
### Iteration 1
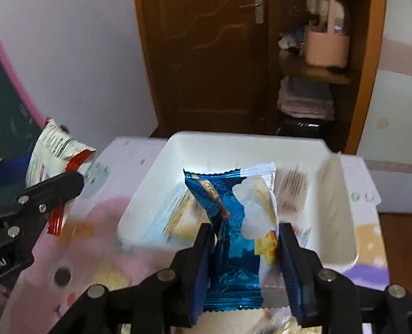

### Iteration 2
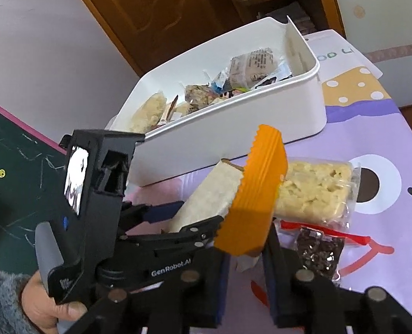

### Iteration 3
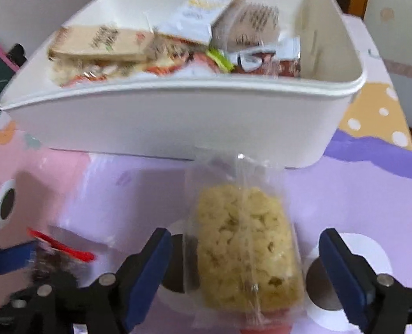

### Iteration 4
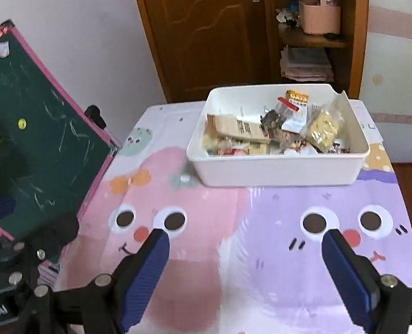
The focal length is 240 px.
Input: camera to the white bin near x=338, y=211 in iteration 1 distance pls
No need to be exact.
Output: The camera's distance to the white bin near x=338, y=211 in iteration 1 comes out to 0.32 metres.
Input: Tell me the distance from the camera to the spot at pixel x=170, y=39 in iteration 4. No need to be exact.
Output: The spot at pixel x=170, y=39 in iteration 4 is at a depth of 1.54 metres.
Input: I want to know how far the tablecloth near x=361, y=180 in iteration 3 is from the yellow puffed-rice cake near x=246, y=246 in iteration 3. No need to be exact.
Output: A straight line from the tablecloth near x=361, y=180 in iteration 3 to the yellow puffed-rice cake near x=246, y=246 in iteration 3 would be 0.11 metres long.
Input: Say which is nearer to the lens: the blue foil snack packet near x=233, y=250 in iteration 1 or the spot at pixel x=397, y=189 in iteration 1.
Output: The nearer to the camera, of the blue foil snack packet near x=233, y=250 in iteration 1 and the spot at pixel x=397, y=189 in iteration 1, is the blue foil snack packet near x=233, y=250 in iteration 1.
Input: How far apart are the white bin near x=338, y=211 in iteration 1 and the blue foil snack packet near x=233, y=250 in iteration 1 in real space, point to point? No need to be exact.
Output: Measured in 3D, the distance from the white bin near x=338, y=211 in iteration 1 to the blue foil snack packet near x=233, y=250 in iteration 1 is 0.29 metres.
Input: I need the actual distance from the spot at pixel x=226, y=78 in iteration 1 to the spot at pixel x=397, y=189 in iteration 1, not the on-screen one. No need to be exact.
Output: A string stretched from the spot at pixel x=226, y=78 in iteration 1 to the spot at pixel x=397, y=189 in iteration 1 would measure 1.23 metres.
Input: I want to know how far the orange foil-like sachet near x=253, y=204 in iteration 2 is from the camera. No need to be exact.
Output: From the lens, the orange foil-like sachet near x=253, y=204 in iteration 2 is about 0.09 metres away.
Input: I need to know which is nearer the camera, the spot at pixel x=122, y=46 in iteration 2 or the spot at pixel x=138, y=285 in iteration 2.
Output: Between the spot at pixel x=138, y=285 in iteration 2 and the spot at pixel x=122, y=46 in iteration 2, the nearer to the camera turns out to be the spot at pixel x=138, y=285 in iteration 2.
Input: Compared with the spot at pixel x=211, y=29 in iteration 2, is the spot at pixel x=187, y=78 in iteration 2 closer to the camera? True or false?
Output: true
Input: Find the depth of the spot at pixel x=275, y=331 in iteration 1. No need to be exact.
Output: In camera coordinates, the spot at pixel x=275, y=331 in iteration 1 has a depth of 0.23 metres.
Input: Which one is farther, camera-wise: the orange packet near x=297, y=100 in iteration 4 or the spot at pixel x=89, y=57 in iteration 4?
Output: Given the orange packet near x=297, y=100 in iteration 4 and the spot at pixel x=89, y=57 in iteration 4, the farther one from the lens is the spot at pixel x=89, y=57 in iteration 4.
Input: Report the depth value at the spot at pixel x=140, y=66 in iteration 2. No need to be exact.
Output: The spot at pixel x=140, y=66 in iteration 2 has a depth from the camera of 1.62 metres.
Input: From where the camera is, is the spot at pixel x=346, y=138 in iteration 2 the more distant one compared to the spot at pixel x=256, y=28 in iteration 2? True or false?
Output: false
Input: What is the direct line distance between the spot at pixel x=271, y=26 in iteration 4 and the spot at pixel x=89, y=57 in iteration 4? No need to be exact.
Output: The spot at pixel x=89, y=57 in iteration 4 lies at a distance from the spot at pixel x=271, y=26 in iteration 4 of about 1.11 metres.
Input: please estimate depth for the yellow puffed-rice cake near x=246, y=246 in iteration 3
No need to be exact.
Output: Looking through the camera, the yellow puffed-rice cake near x=246, y=246 in iteration 3 is about 0.12 metres away.
